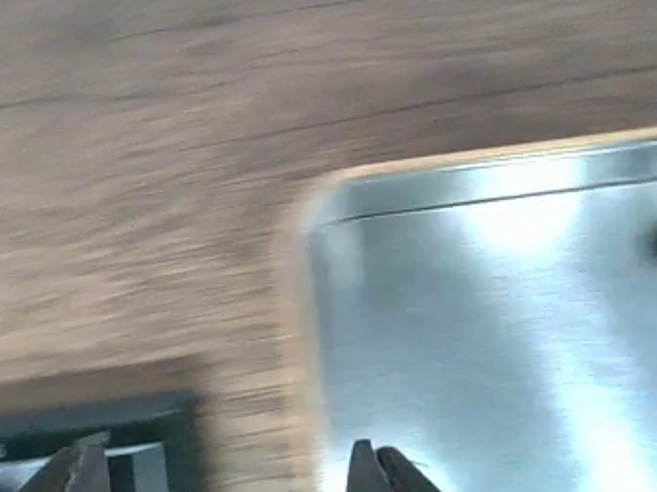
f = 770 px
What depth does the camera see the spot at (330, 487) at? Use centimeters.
22.6 cm

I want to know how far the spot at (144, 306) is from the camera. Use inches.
9.4 in

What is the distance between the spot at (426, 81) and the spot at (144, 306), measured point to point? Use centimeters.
11.5 cm

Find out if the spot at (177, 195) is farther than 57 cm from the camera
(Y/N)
N

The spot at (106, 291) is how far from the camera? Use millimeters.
239 mm

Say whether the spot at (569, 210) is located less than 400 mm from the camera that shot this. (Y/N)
Y

